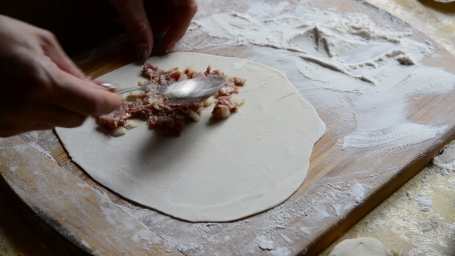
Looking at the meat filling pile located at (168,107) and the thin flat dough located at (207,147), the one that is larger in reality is the thin flat dough.
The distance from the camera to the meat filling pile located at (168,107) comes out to 19 inches.
